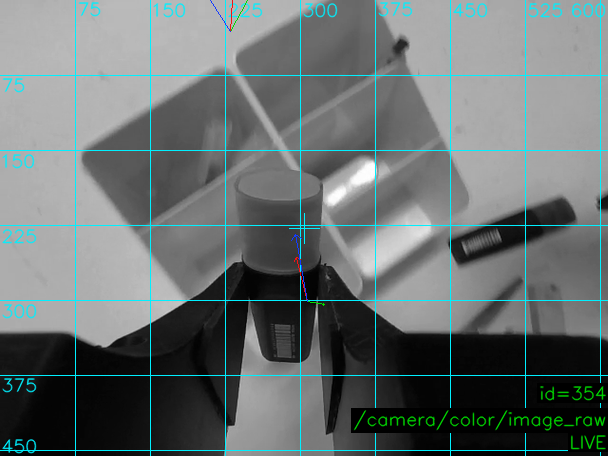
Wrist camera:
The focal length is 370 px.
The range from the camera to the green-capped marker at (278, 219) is 12 centimetres.
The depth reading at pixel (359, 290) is 24 centimetres.
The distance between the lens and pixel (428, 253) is 31 centimetres.
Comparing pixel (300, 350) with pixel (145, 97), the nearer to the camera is pixel (300, 350).
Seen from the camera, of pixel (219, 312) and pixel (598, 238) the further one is pixel (598, 238).
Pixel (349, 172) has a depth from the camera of 29 centimetres.
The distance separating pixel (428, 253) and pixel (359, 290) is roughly 10 centimetres.
